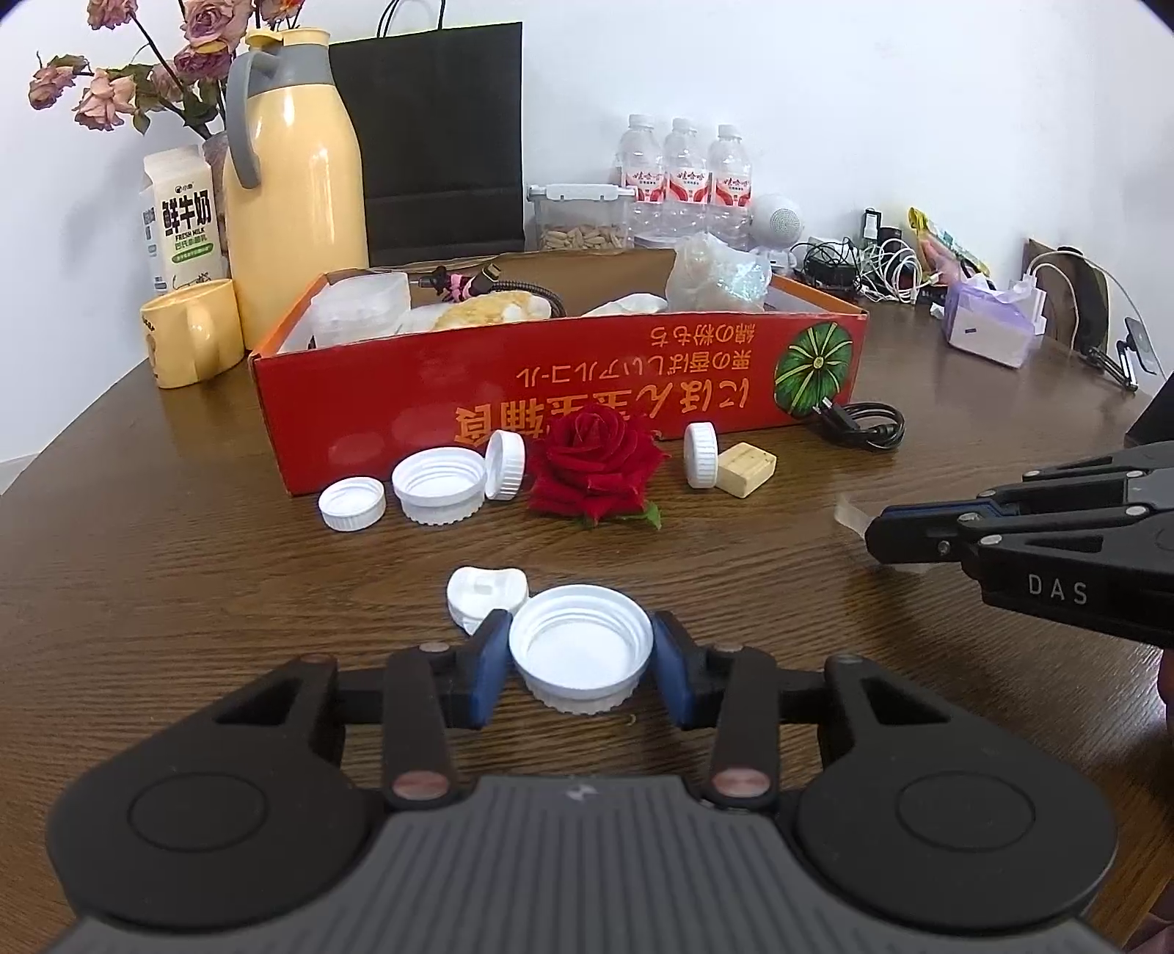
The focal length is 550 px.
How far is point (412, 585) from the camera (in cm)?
19.2
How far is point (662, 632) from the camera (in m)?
0.14
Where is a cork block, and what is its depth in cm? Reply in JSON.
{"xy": [745, 466], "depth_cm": 24.3}
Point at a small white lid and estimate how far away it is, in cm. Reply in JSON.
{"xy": [485, 588], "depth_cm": 17.8}
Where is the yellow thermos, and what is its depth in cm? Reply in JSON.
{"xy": [294, 183], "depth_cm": 36.6}
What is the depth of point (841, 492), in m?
0.25
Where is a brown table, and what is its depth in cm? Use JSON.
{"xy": [183, 588], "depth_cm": 18.2}
